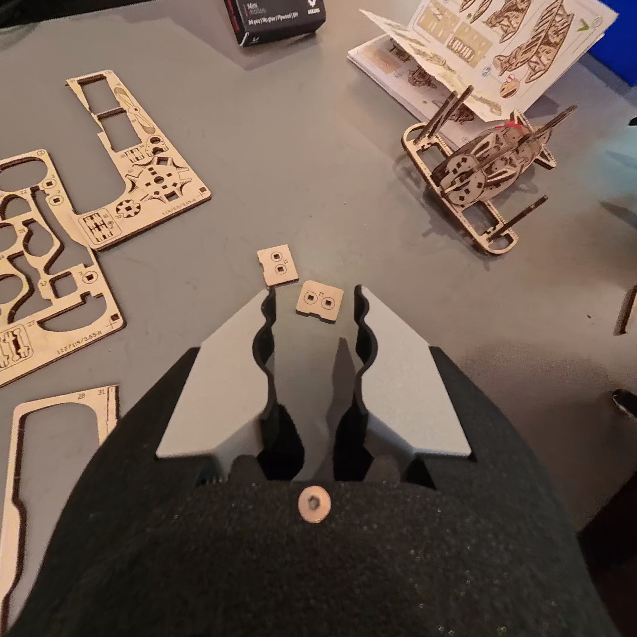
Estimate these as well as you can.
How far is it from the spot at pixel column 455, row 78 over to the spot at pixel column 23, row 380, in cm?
41.6 cm

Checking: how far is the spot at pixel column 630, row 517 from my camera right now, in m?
0.167 m

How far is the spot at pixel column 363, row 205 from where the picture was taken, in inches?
8.8 in

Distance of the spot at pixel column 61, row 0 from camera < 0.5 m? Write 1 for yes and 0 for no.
1

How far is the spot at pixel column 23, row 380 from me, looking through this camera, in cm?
15.9 cm

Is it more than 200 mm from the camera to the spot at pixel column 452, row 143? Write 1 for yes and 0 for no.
1

